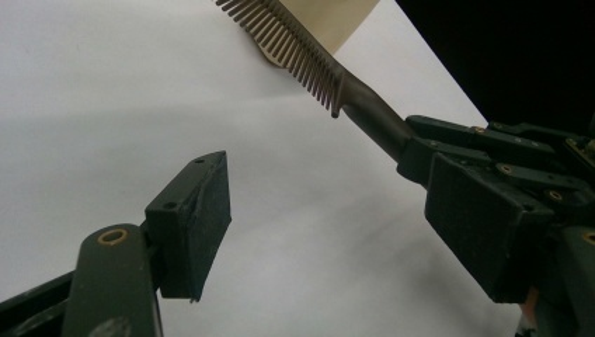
Would you say the point at <91, 191> or the point at <90, 82> is farther from the camera? Answer in a sentence. -> The point at <90, 82> lies farther out.
Would you say the point at <329, 176> or the point at <73, 242> is farther from the camera? Answer in a sentence. -> The point at <329, 176> lies farther out.
Would you say the point at <525, 282> or the point at <322, 135> is farther from the camera? Answer in a sentence. -> The point at <322, 135> lies farther out.
Give me the depth of the point at <143, 96>. A rough figure will do. Tell me briefly. -> Maybe 20 cm.
